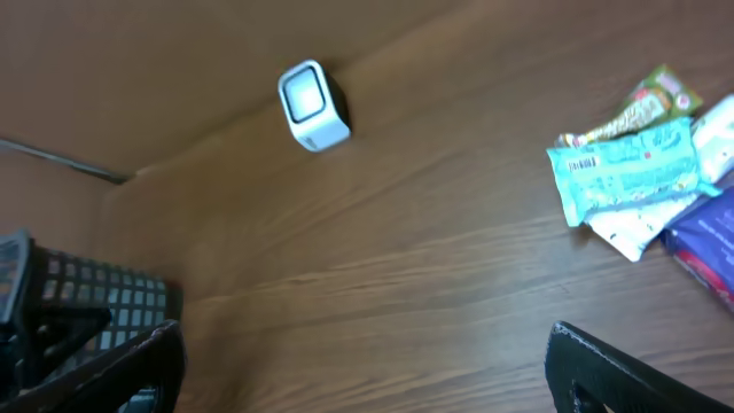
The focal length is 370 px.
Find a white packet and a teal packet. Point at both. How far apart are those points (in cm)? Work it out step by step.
White packet: pixel (627, 227), depth ≈ 37.1 cm
Teal packet: pixel (633, 171), depth ≈ 35.9 cm
Gap across the image ≈ 5.6 cm
Depth gap = 37.1 − 35.9 = 1.2 cm
Total distance = √(gap across the image² + depth gap²) = √(5.6² + 1.2²) = 5.7 cm
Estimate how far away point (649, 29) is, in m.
0.448
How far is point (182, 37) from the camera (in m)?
0.622
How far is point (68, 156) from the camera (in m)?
0.927
